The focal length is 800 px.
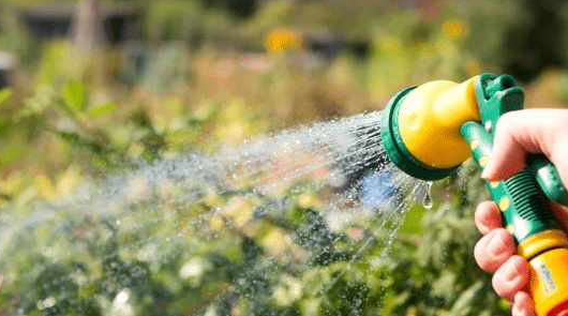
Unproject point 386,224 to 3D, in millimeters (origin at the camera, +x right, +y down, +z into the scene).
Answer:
(160, 104, 1244)

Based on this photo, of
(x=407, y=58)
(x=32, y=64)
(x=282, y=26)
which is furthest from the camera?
(x=282, y=26)

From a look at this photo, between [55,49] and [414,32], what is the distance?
733cm

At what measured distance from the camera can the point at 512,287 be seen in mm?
963

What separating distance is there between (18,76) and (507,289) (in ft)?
21.3

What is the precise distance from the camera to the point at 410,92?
111 centimetres

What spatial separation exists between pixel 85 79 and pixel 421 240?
5.21 metres

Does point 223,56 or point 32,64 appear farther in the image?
point 32,64

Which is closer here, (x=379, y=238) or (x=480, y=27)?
(x=379, y=238)

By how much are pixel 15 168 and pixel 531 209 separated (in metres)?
3.20

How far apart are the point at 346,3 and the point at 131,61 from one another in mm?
14535

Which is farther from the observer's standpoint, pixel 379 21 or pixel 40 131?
pixel 379 21

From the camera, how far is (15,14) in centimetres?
2468

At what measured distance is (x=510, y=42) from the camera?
12.6 meters

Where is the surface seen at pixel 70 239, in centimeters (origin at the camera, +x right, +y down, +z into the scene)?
(-42, 16, 160)

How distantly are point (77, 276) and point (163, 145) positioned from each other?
0.33m

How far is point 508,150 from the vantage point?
3.07ft

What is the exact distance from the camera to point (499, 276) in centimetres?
98

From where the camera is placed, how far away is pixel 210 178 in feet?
4.78

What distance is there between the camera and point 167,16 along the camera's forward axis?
65.7 ft

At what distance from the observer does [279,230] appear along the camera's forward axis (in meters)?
1.39

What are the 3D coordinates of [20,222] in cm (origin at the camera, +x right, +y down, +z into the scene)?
(-59, 14, 181)

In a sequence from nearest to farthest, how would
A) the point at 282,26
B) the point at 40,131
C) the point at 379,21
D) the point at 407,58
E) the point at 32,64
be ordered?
1. the point at 40,131
2. the point at 407,58
3. the point at 32,64
4. the point at 379,21
5. the point at 282,26
